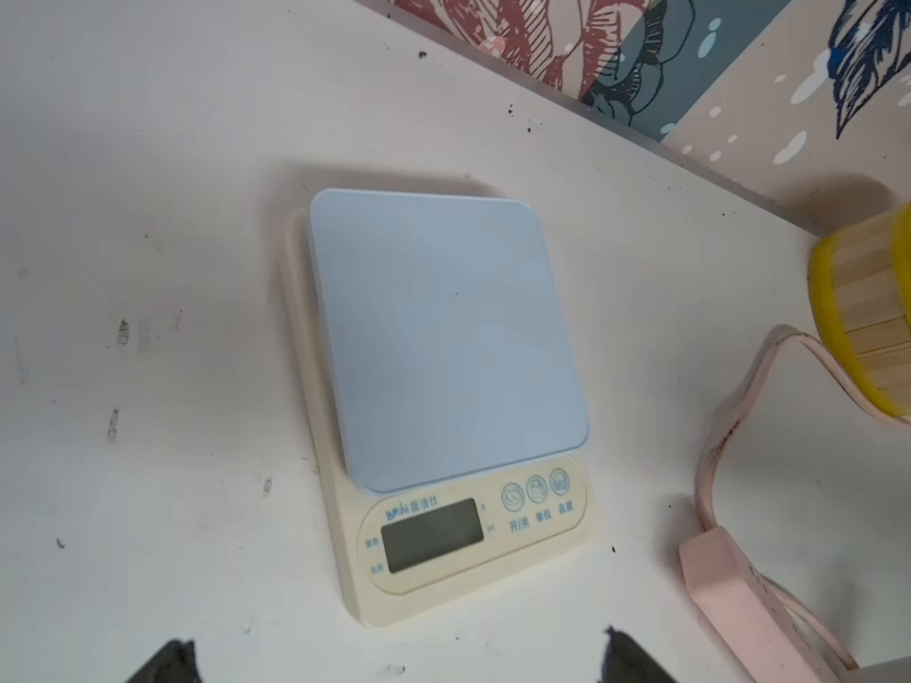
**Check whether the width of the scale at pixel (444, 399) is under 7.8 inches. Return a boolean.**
true

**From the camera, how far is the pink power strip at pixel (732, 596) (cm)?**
23.6 centimetres

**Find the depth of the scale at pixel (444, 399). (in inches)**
7.9 inches

